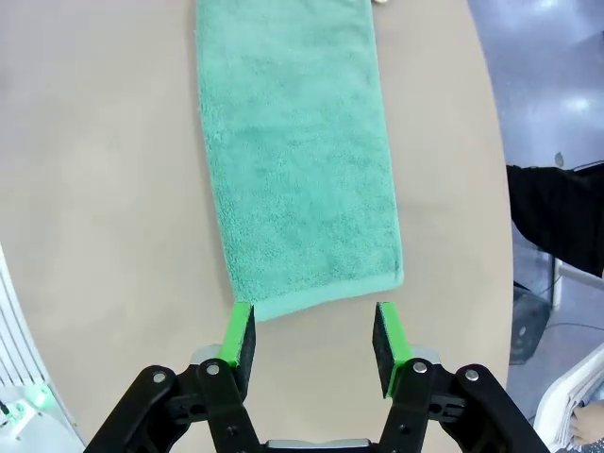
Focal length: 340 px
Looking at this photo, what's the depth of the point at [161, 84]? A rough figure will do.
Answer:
approximately 29 centimetres
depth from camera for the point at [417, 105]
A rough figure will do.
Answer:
approximately 34 centimetres
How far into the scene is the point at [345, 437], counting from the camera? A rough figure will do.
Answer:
approximately 38 centimetres
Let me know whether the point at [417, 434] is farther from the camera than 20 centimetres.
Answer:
nope
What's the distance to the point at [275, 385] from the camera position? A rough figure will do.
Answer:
approximately 35 centimetres
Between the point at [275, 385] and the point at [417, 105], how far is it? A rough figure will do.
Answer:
approximately 34 centimetres
